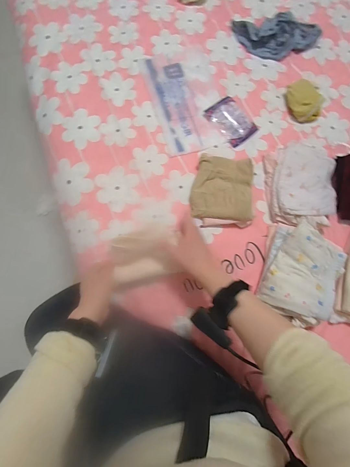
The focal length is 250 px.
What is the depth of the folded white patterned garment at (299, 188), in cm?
53.9
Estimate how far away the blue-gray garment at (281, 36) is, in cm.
61.7
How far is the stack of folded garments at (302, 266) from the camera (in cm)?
47.8
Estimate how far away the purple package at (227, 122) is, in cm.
57.6
